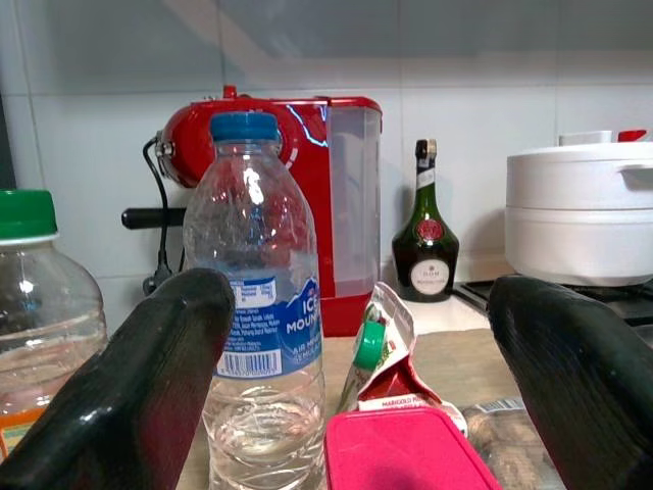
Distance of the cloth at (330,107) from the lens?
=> cloth not visible
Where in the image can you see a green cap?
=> (369,345)
